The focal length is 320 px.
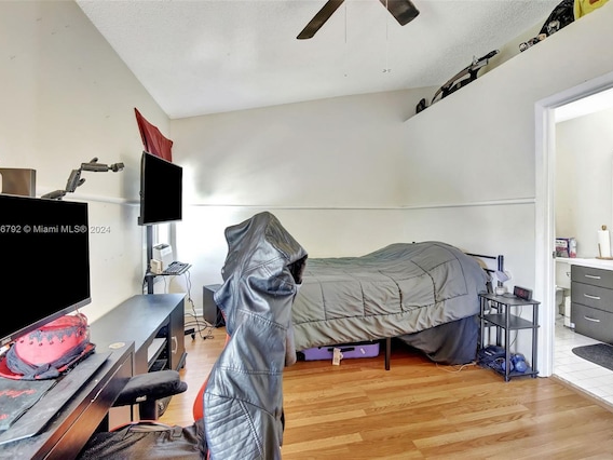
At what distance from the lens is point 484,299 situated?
2622mm

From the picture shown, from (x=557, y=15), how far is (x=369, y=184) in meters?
2.50

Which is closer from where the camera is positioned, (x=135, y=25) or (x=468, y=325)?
(x=135, y=25)

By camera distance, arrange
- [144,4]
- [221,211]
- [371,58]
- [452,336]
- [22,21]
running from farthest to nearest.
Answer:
[221,211] → [371,58] → [452,336] → [144,4] → [22,21]

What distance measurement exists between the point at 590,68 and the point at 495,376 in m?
2.26

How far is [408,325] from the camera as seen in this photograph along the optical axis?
2532 millimetres

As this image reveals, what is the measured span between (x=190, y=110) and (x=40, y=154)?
8.08ft

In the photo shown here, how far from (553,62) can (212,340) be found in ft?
12.3

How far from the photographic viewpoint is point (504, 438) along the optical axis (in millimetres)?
1718

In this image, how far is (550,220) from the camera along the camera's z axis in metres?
2.32

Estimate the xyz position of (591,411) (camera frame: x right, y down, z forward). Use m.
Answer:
(1.80, 1.14, 1.92)

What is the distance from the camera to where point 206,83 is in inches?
120

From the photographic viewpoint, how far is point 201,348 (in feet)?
9.91

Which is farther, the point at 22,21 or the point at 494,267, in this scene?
the point at 494,267

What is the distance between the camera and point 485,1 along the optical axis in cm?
242

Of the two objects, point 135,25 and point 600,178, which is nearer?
point 135,25

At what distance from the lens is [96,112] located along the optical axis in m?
2.00

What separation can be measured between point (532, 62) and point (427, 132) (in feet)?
4.78

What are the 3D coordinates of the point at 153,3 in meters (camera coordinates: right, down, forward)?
(-0.88, -1.31, 1.86)

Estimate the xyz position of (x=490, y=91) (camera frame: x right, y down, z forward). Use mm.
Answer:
(1682, -1266, 2817)

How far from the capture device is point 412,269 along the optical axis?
2.81m

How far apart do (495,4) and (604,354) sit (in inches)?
123

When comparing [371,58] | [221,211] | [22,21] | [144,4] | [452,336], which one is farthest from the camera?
[221,211]
